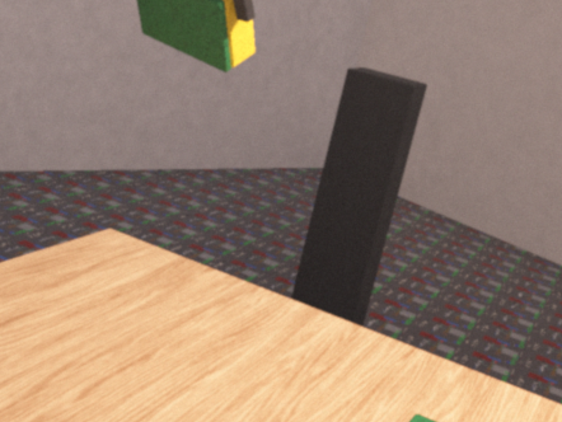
farther one between the point at (70, 404) and the point at (41, 257) - The point at (41, 257)
deeper of the point at (134, 333) and the sponge located at (191, 10) - The point at (134, 333)
the point at (420, 317)/the point at (221, 28) farther from lens - The point at (420, 317)
distance from camera to the point at (280, 357) - 779 mm
